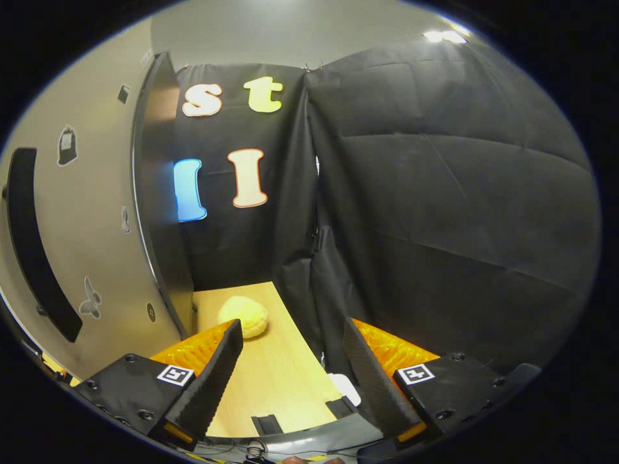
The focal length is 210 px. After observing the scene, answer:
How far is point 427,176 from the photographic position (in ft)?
1.76

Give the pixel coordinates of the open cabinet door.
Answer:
(91, 219)

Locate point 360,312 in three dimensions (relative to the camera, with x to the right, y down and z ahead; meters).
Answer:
(0.233, 0.402, 0.828)

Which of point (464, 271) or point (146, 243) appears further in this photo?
point (464, 271)

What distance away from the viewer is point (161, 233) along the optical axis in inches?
15.30

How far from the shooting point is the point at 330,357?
984 millimetres

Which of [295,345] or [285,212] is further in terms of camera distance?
[285,212]

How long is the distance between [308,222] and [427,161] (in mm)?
632

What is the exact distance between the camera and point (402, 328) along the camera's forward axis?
0.66 m

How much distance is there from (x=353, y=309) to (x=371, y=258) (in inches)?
11.59

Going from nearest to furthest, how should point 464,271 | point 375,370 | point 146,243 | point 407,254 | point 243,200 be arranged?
point 375,370 → point 146,243 → point 464,271 → point 407,254 → point 243,200

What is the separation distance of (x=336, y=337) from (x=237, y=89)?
150.3 centimetres

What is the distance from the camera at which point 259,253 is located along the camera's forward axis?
1.00 m

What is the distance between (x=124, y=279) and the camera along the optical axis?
0.703ft

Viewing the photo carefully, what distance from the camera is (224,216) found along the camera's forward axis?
2.844ft

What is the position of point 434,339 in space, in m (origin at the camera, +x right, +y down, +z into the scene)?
(0.459, 0.424, 0.537)

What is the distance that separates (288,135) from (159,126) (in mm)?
698

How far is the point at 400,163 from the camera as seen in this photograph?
0.60 m
